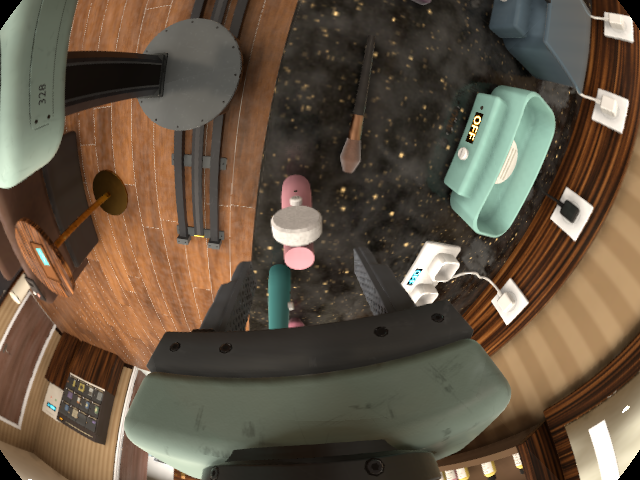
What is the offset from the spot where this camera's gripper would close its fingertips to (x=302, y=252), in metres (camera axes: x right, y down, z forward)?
(-0.002, -0.009, 0.017)

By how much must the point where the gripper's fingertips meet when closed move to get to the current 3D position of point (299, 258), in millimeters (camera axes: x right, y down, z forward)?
(-5, -4, 20)

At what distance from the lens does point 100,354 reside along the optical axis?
2027mm

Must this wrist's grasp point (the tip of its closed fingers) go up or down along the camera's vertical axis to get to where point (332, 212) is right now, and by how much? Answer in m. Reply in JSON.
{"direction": "up", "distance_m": 0.058}

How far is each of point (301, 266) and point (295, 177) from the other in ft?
0.436

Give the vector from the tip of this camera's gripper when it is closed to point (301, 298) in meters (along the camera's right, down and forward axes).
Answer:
(-0.024, 0.092, 0.265)

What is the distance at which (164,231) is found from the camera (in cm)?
114.4

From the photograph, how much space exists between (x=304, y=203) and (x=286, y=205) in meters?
0.018

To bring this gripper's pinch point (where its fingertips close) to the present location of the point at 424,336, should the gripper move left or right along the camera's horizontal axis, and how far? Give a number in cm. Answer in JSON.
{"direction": "right", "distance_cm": 4.4}

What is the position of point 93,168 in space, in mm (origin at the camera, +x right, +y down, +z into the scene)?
(-1305, -412, 822)

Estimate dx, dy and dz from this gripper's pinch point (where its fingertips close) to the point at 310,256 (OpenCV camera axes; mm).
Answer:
(4, -6, 20)

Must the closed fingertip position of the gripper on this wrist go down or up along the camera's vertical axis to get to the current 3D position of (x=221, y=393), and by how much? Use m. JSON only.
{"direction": "down", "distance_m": 0.022}

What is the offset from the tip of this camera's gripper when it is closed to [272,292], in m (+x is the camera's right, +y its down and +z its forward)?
(-0.058, 0.058, 0.164)

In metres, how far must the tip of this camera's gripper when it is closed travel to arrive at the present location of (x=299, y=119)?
0.178

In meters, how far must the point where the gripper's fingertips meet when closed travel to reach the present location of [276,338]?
0.094

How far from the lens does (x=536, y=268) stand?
1.175 ft

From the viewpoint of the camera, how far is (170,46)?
456 millimetres

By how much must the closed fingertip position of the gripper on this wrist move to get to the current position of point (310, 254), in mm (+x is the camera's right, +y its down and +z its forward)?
(4, -7, 19)

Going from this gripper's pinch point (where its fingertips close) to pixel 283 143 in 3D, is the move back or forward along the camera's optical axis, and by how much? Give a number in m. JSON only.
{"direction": "forward", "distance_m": 0.095}
